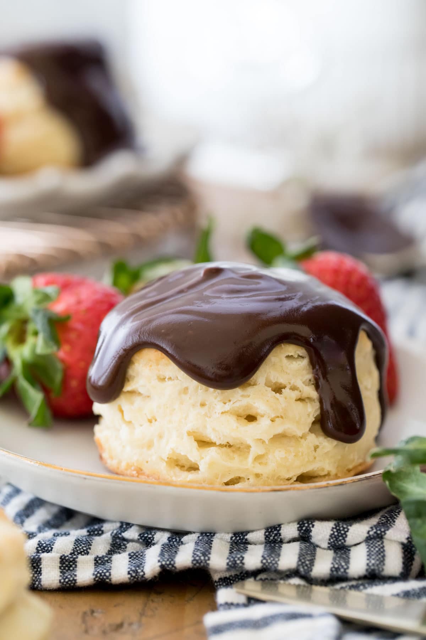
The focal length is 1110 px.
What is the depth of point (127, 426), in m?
0.245
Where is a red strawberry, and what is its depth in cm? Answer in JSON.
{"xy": [334, 278], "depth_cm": 28.9}
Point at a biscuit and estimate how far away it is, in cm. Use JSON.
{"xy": [231, 424], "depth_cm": 23.3}
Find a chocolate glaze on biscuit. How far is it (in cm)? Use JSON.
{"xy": [243, 334], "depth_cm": 23.0}
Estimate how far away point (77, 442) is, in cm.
26.6
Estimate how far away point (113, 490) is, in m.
0.229
